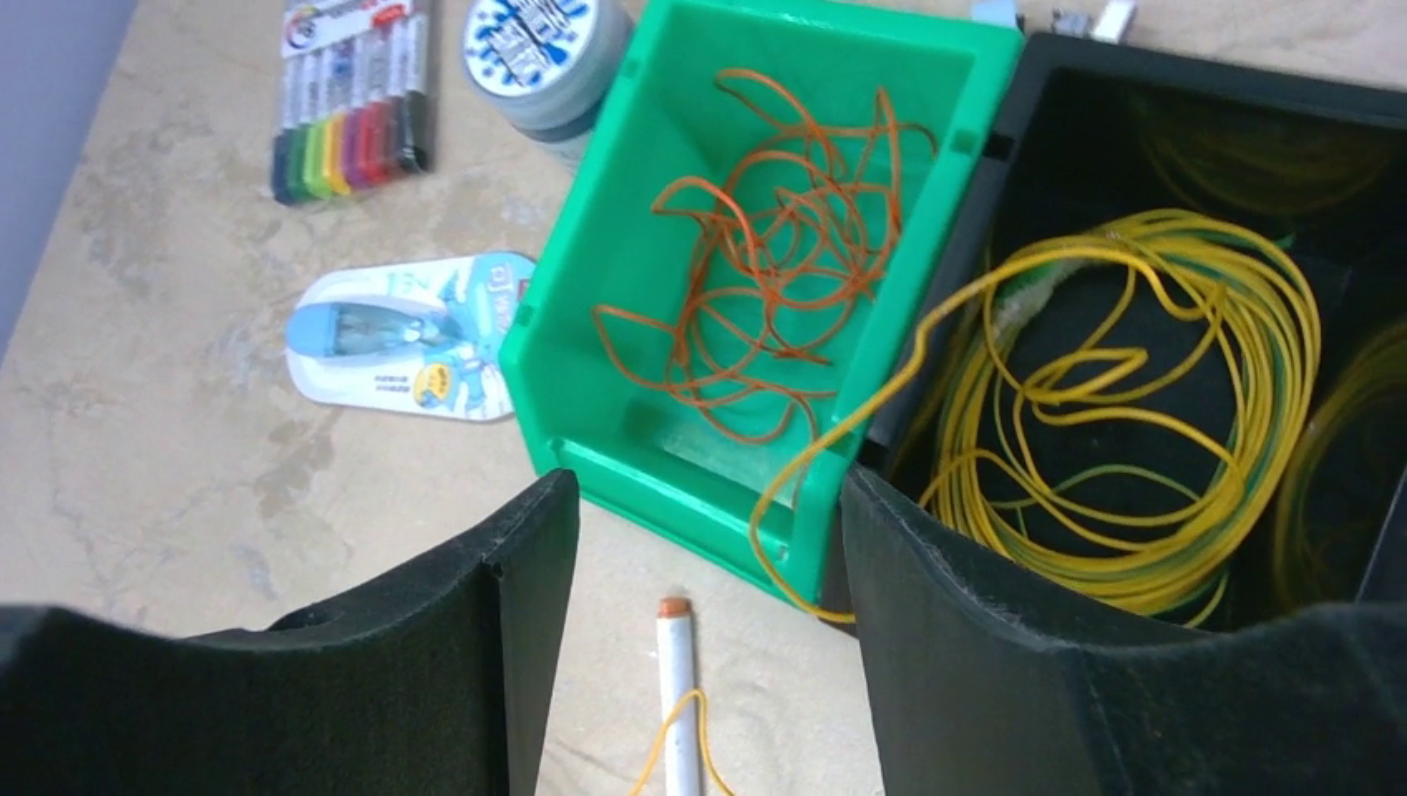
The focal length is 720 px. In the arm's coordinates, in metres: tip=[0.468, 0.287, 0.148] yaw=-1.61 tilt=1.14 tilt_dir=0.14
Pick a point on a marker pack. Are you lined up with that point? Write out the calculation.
Marker pack: pixel (354, 136)
Where the gripper would land if lowered vertically: (787, 504)
Gap right in the picture ≈ -0.239 m
Gap up in the picture ≈ 0.198 m
Picture right, in the arm's axes = (cos(yaw), sin(yaw)) = (cos(-1.61), sin(-1.61)) = (-0.039, -0.999)
Picture up, in the arm's axes = (-sin(yaw), cos(yaw)) = (0.999, -0.039)
Move = gap right × picture right + gap up × picture up = -0.239 × (-0.039, -0.999) + 0.198 × (0.999, -0.039) = (0.207, 0.231) m
Target = tip + move = (0.468, 0.287) + (0.207, 0.231) = (0.675, 0.518) m
Length of the move = √(0.207² + 0.231²) = 0.310 m
Lined up (within 0.02 m)? 0.310 ≥ 0.02, so no
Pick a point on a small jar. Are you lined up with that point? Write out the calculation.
Small jar: pixel (545, 45)
Where the gripper would land if lowered vertically: (787, 504)
Gap right in the picture ≈ -0.086 m
Gap up in the picture ≈ 0.169 m
Picture right, in the arm's axes = (cos(yaw), sin(yaw)) = (cos(-1.61), sin(-1.61)) = (-0.039, -0.999)
Picture up, in the arm's axes = (-sin(yaw), cos(yaw)) = (0.999, -0.039)
Move = gap right × picture right + gap up × picture up = -0.086 × (-0.039, -0.999) + 0.169 × (0.999, -0.039) = (0.172, 0.079) m
Target = tip + move = (0.468, 0.287) + (0.172, 0.079) = (0.640, 0.366) m
Length of the move = √(0.172² + 0.079²) = 0.189 m
Lined up (within 0.02 m)? 0.189 ≥ 0.02, so no
